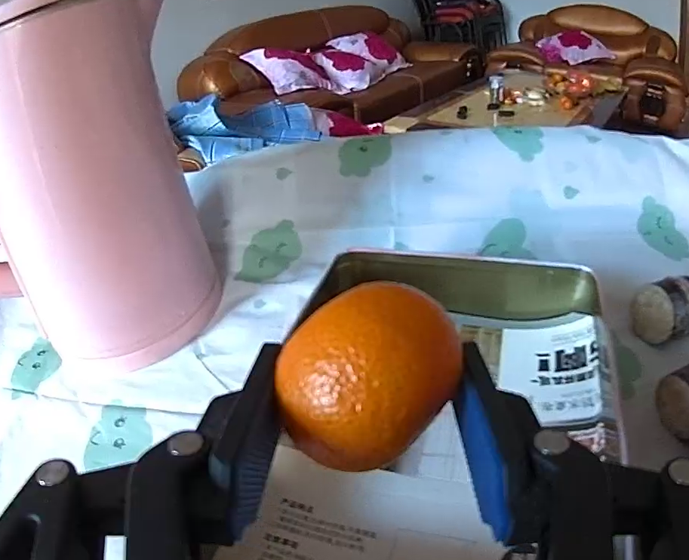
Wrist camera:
Nearer to camera: the spot at (385, 1), or the pink kettle at pixel (81, 176)? -> The pink kettle at pixel (81, 176).
What distance separates the open metal tin at pixel (459, 278) from the camera? -> 259 millimetres.
Give me the range from the camera to the spot at (616, 287). -> 280 millimetres.
Pick the farther one: the spot at (298, 264) or the spot at (598, 97). -> The spot at (598, 97).
